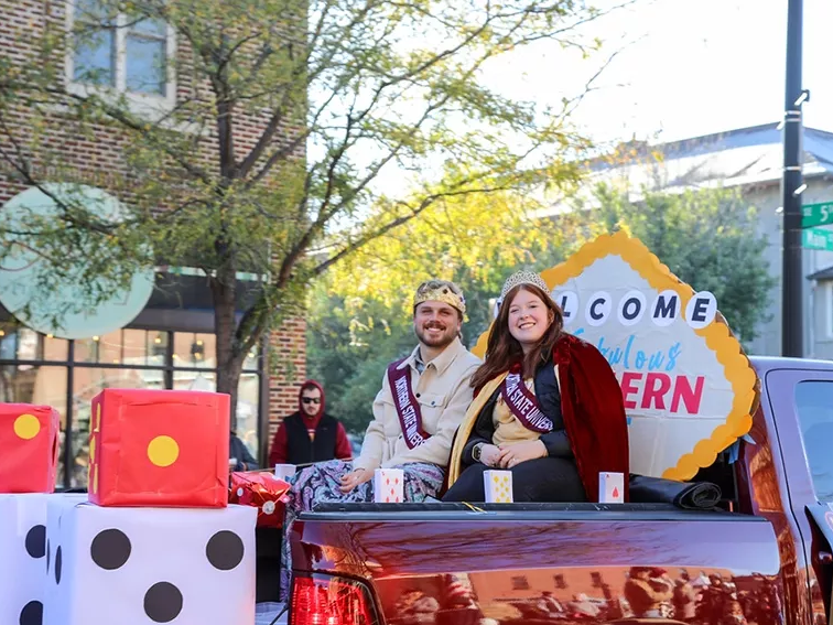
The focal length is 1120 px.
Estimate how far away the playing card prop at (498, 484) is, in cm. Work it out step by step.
Edges: (498, 469), (498, 502)
Physical size ~ 10.9 cm
Size in pixels = 502 - 469 = 33 px
Depth = focal length * physical size / size in pixels = 1120 * 10.9 / 33 = 369.9 cm
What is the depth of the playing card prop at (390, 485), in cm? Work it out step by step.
Edges: (388, 468), (388, 502)
Physical size ~ 10.8 cm
Size in pixels = 502 - 468 = 34 px
Depth = focal length * physical size / size in pixels = 1120 * 10.8 / 34 = 355.8 cm
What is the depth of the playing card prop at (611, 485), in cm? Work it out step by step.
Edges: (611, 471), (611, 503)
Physical size ~ 10.8 cm
Size in pixels = 503 - 471 = 32 px
Depth = focal length * physical size / size in pixels = 1120 * 10.8 / 32 = 378.0 cm
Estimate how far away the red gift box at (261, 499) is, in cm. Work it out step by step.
Edges: (228, 499), (288, 499)
Physical size ~ 22.4 cm
Size in pixels = 288 - 228 = 60 px
Depth = focal length * physical size / size in pixels = 1120 * 22.4 / 60 = 418.1 cm
